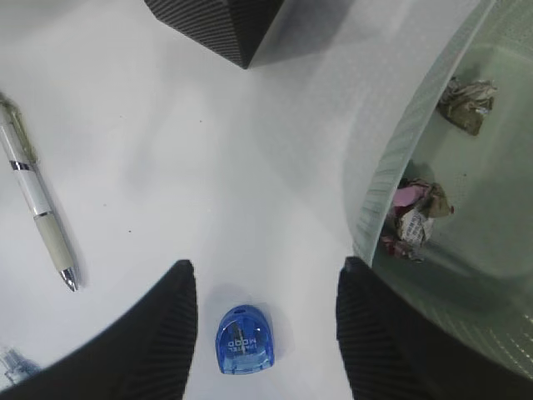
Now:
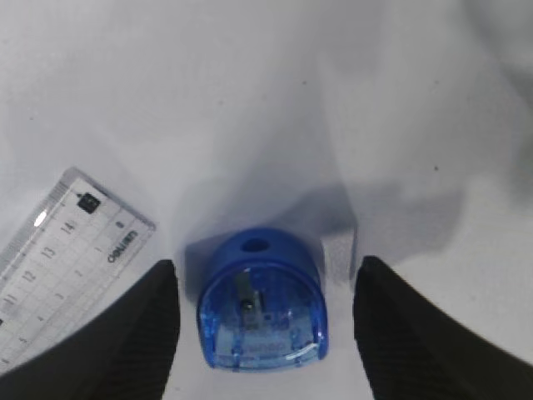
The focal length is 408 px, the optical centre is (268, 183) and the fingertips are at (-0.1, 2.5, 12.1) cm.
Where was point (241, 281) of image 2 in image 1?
[234, 327]
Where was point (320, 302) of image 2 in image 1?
[269, 336]
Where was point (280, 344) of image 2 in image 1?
[253, 360]
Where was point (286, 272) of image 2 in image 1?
[253, 320]
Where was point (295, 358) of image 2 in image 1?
[260, 366]
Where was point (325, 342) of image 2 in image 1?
[272, 357]
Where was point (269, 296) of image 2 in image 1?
[246, 334]
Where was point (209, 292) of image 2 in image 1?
[220, 333]
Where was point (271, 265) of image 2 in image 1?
[247, 317]
